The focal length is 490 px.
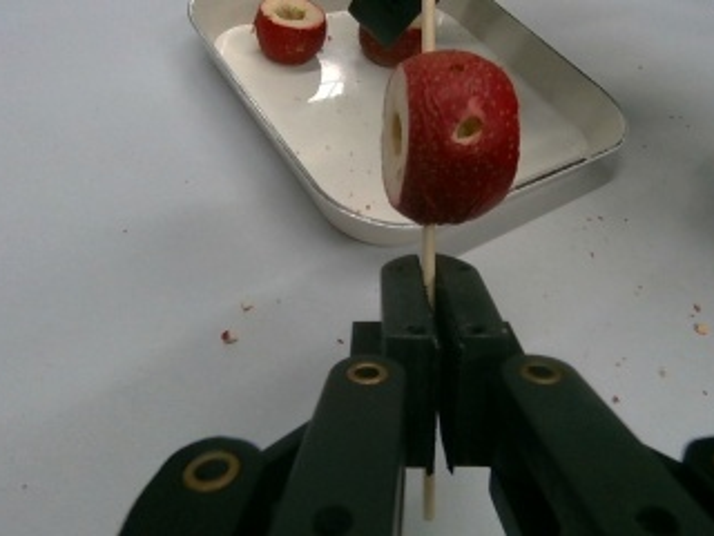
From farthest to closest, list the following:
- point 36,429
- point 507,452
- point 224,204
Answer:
point 224,204
point 36,429
point 507,452

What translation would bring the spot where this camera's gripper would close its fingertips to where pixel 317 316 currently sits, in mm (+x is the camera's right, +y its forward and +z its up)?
(-25, 31, -7)

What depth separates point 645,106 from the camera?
0.250m

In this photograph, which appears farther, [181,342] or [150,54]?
[150,54]

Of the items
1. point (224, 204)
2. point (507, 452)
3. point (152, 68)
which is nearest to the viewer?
point (507, 452)

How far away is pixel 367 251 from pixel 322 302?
26mm

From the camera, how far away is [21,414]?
116 mm

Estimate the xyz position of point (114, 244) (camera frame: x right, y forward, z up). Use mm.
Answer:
(-72, 147, 7)

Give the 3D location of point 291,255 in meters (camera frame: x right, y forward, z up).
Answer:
(-0.021, 0.155, 0.004)

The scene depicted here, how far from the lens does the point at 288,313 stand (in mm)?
143

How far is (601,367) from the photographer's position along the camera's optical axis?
0.493 ft

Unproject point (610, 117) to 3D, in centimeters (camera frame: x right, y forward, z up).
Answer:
(11.1, 20.8, 6.6)

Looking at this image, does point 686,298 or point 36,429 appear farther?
point 686,298

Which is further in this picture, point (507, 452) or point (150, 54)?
point (150, 54)

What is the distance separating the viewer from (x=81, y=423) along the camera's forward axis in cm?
11.7

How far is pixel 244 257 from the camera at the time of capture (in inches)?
5.99

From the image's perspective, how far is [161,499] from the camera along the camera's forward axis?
0.165 feet

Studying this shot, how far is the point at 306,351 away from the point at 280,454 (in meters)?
0.075

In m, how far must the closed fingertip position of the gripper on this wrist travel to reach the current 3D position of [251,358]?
0.050

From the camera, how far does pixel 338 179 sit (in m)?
0.174

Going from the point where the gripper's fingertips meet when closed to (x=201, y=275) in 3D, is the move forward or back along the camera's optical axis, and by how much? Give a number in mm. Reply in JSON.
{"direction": "forward", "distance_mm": 33}

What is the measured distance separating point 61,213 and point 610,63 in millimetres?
282

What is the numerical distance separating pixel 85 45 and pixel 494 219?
0.581 ft

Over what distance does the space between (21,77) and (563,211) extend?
0.693 feet

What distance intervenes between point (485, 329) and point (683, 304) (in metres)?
0.142

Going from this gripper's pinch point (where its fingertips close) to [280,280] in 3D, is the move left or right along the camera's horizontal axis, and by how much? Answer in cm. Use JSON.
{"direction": "left", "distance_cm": 3.7}

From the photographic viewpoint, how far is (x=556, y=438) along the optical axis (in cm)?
5.2
